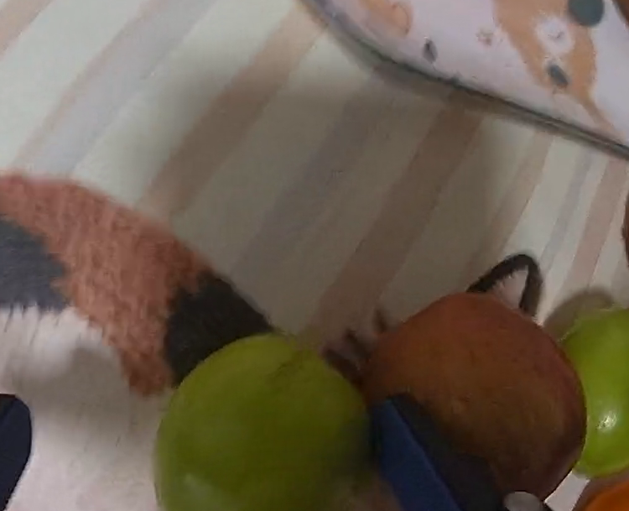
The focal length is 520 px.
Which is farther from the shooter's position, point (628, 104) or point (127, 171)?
point (628, 104)

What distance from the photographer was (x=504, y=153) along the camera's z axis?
0.618ft

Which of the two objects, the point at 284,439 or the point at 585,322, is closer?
the point at 284,439

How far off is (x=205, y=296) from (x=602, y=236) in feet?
0.57

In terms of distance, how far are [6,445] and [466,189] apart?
0.535 ft

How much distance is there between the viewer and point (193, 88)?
0.499 feet

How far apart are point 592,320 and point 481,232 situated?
53 mm

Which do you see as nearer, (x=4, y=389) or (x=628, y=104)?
(x=4, y=389)

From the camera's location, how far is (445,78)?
0.15 m

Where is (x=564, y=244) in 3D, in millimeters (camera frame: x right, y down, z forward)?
(105, -4, 196)

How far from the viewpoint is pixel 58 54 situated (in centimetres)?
13.9

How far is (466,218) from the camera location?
0.18m

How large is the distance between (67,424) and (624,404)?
178 mm

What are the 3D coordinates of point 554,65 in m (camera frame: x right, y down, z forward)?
(0.106, -0.078, 0.193)

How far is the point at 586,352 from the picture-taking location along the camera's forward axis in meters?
0.15

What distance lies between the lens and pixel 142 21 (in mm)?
148

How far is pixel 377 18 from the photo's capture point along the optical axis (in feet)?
0.53
